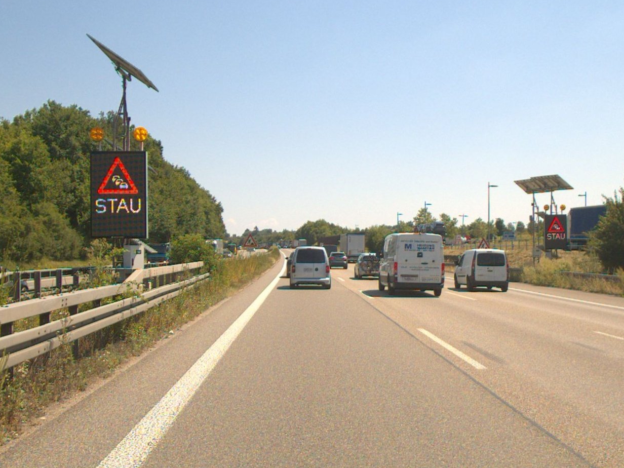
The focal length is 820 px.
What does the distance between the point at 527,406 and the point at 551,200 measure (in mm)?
44909

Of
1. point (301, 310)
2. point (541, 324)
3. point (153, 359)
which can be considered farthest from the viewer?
point (301, 310)

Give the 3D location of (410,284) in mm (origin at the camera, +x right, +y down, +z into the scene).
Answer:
(3557, 1733, 29463)

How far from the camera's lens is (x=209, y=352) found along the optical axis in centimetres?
1298

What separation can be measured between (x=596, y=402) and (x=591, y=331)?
29.3 ft

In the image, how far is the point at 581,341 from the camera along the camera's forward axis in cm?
1540

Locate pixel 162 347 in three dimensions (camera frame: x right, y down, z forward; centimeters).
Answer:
(-252, 183, 1383)

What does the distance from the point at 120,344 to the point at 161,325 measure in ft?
6.75

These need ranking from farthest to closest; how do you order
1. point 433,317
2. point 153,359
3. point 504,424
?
point 433,317
point 153,359
point 504,424

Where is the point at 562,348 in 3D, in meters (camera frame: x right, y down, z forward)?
(4.33, 1.88, 14.03)

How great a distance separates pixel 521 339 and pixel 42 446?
10803 mm

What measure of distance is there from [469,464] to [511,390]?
3.58 meters

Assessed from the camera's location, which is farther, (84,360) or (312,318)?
(312,318)

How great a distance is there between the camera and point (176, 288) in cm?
2005

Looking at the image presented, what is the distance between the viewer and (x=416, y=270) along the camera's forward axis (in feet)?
96.8

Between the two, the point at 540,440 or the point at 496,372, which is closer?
the point at 540,440

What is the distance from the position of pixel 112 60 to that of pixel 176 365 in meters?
10.9

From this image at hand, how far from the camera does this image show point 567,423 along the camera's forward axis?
7.73 metres

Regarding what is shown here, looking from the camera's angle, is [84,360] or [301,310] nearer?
[84,360]

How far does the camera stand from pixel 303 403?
28.2 ft

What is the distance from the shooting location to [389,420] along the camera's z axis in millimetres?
7688

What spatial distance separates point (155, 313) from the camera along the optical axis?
15.5 m

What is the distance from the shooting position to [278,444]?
669 cm
